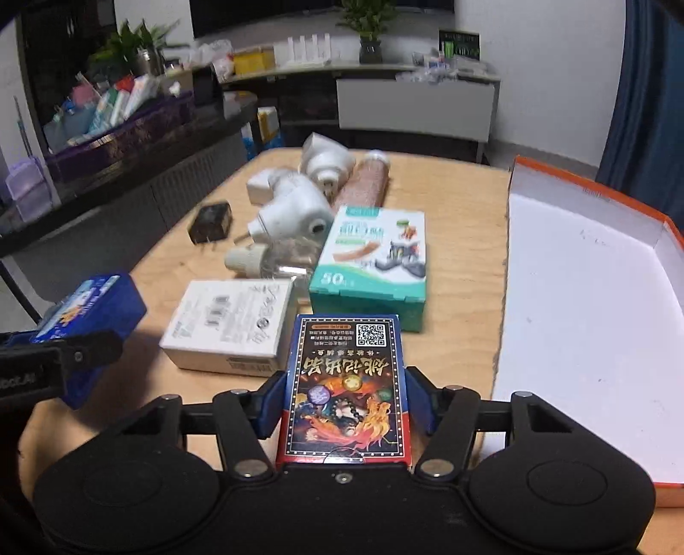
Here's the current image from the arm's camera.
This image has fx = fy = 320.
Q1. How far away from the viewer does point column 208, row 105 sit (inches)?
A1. 23.3 inches

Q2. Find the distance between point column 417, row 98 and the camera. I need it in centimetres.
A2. 101.0 centimetres

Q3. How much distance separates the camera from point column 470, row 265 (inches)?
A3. 9.6 inches

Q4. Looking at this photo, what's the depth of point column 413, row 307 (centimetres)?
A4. 18.5 centimetres

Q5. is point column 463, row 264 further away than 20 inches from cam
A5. Nope

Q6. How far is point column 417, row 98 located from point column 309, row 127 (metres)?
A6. 0.707 metres

